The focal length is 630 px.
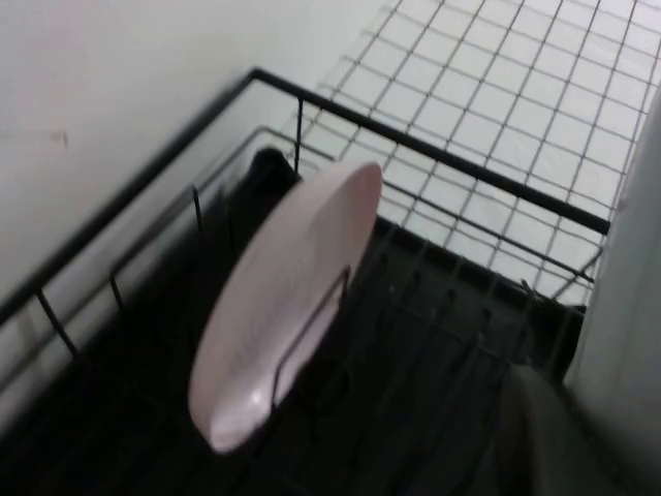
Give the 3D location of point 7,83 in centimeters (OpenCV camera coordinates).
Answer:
(-12.7, -6.7, 24.8)

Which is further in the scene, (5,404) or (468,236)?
(468,236)

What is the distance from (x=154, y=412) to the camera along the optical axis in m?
0.420

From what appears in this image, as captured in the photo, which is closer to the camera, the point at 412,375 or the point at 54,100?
the point at 54,100

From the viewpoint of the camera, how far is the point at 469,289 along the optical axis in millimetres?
505

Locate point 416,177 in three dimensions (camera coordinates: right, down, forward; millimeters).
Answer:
(78, -72, 588)

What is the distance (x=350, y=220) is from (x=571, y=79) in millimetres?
424

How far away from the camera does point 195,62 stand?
36.0 centimetres

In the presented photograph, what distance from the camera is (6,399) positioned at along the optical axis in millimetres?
377

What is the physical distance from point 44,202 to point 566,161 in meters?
0.478

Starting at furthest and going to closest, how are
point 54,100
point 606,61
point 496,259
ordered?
point 606,61, point 496,259, point 54,100

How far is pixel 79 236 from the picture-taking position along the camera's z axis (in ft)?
1.118

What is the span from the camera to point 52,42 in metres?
0.258

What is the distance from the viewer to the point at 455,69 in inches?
26.21

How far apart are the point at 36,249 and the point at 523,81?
20.71 inches

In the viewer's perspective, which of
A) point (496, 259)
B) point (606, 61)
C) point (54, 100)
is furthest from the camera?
point (606, 61)

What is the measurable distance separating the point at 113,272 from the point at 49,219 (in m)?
0.084

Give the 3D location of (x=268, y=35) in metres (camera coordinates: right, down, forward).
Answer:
(-0.044, -0.147, 0.424)

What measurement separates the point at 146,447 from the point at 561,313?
1.044ft

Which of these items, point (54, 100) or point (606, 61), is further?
point (606, 61)

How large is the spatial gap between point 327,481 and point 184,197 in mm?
211

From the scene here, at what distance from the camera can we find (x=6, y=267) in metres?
0.305

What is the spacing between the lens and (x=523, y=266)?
54.1 centimetres
